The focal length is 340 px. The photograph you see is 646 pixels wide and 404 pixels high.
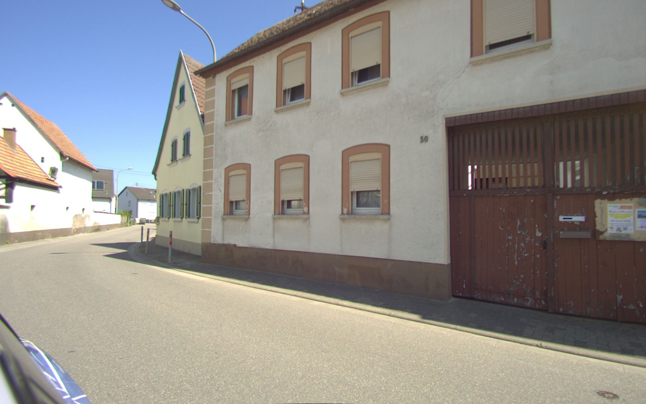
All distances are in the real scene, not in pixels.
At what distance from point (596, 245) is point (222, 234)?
8.63 metres

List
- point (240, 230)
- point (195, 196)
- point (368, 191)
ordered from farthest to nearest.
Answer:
point (195, 196) > point (240, 230) > point (368, 191)

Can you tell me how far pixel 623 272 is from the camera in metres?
4.85

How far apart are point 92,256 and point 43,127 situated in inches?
723

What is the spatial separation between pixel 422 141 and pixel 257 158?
4589mm

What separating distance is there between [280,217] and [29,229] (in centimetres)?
1893

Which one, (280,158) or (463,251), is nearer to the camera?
(463,251)

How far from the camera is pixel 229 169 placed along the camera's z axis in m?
9.98

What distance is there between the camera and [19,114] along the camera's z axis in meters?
22.5

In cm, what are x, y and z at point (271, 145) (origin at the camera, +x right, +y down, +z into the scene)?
(-124, -143, 891)

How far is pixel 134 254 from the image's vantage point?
13696 mm

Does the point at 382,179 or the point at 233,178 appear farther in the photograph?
the point at 233,178

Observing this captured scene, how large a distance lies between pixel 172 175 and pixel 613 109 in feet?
51.9

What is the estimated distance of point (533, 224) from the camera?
556 centimetres

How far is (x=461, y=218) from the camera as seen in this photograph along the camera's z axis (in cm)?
627

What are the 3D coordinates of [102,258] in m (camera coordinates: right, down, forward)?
(-7.85, 2.01, 12.19)

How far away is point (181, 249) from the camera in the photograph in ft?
46.9

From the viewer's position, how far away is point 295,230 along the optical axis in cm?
825

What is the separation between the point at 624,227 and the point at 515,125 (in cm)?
242

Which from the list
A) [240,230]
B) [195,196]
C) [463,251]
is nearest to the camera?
[463,251]

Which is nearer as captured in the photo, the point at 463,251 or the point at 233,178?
the point at 463,251

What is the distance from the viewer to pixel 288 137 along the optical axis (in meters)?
8.52

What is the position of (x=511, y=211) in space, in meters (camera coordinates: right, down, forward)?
(3.30, 0.17, 5.71)
